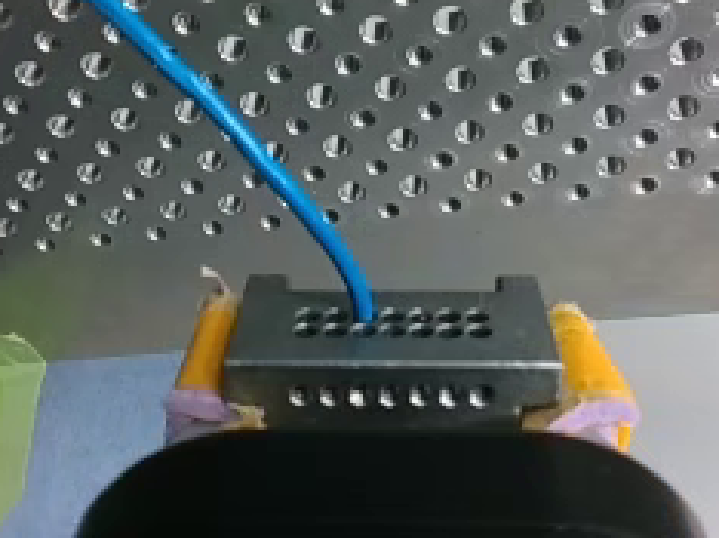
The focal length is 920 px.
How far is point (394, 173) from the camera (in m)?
0.286
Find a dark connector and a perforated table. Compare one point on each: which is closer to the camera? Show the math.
Dark connector: pixel (388, 370), depth ~ 10.7 cm
Perforated table: pixel (711, 32), depth ~ 24.3 cm
Depths: 10.7 < 24.3
Closer to the camera: dark connector
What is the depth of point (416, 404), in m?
0.109
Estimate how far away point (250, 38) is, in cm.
25.1
